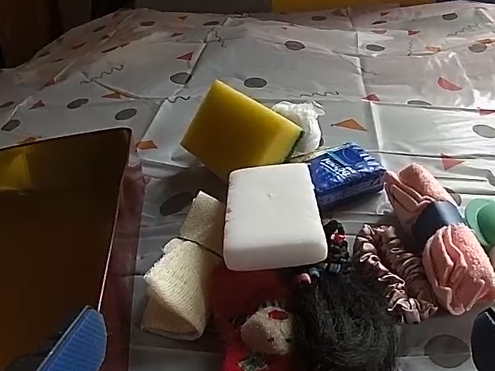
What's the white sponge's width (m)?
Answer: Approx. 0.055 m.
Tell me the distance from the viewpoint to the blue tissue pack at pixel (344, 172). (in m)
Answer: Approx. 0.345 m.
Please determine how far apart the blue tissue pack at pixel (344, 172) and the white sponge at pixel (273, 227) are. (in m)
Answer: Approx. 0.112 m.
